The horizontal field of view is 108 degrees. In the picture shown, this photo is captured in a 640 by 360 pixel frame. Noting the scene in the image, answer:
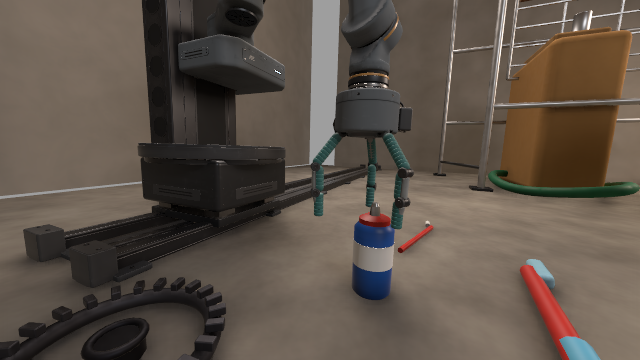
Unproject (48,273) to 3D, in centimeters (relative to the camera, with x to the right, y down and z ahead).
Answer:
(-51.2, 17.6, 43.8)

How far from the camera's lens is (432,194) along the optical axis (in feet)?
4.50

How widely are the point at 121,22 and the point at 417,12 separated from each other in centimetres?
302.1

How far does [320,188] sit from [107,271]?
1.326 ft

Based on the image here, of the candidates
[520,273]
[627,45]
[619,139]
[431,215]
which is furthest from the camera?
[619,139]

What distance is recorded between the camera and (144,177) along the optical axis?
702mm

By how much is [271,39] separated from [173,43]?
2371 millimetres

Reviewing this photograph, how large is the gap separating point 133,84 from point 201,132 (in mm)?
1145

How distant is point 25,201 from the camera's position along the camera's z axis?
956 mm

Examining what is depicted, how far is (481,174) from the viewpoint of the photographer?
5.119 feet

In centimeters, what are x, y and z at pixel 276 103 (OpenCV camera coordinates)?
(-53.6, -94.3, 286.6)

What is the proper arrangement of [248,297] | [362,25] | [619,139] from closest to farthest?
[362,25] → [248,297] → [619,139]

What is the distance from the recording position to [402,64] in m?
2.99

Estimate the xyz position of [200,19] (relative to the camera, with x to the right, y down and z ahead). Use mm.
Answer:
(-375, -504, 730)

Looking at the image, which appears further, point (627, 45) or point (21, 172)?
point (627, 45)

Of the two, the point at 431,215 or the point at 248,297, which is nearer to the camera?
the point at 248,297

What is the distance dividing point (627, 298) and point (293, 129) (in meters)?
3.15

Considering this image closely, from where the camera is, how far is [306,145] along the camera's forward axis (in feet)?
12.08

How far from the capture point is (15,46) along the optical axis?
3.415 feet

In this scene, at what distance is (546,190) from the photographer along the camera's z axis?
1320 mm

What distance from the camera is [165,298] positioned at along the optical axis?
0.36 m

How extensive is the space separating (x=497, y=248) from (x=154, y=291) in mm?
766

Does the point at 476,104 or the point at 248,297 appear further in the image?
the point at 476,104
